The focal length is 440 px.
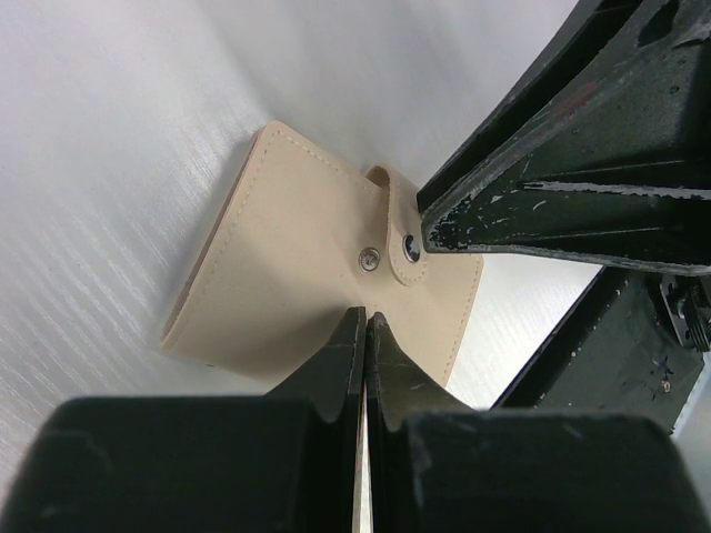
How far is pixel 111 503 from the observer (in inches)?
1.15

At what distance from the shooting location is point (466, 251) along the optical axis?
139 mm

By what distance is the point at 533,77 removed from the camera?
127 mm

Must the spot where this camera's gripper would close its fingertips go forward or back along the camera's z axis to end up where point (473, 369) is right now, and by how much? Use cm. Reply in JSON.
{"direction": "forward", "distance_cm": 5.3}

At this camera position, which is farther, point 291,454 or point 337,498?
point 337,498

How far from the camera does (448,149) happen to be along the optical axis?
190mm

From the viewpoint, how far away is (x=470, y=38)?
0.642ft

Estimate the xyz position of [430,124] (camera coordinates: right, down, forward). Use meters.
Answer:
(0.030, -0.061, 0.185)

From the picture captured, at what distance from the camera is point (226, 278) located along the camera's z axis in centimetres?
12.6

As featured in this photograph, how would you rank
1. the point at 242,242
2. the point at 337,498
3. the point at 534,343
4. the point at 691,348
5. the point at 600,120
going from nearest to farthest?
the point at 337,498 < the point at 600,120 < the point at 242,242 < the point at 534,343 < the point at 691,348

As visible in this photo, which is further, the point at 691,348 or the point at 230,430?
the point at 691,348

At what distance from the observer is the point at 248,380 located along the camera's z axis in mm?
145

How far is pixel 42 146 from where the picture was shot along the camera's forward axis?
0.115m

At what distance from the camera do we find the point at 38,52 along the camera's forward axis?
114mm

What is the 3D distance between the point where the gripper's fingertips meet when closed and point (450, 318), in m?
0.043

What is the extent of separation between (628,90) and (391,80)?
94 mm

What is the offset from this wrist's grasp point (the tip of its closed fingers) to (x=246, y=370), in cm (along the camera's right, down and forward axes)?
(-3.6, 1.3, -1.6)

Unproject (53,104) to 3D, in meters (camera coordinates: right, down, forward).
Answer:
(-0.083, -0.044, 0.116)

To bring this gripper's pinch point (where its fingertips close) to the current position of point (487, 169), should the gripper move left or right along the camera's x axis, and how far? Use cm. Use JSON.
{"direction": "right", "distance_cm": 3.4}

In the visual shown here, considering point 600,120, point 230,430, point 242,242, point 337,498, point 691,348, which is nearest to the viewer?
point 230,430

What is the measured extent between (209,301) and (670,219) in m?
0.134

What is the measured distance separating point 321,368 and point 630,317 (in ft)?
0.816

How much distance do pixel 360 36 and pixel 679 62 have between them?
0.108 meters

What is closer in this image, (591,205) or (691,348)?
(591,205)

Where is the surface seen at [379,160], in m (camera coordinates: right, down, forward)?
(0.007, -0.042, 0.171)

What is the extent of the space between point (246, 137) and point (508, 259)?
5.36 inches

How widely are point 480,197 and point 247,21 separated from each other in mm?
96
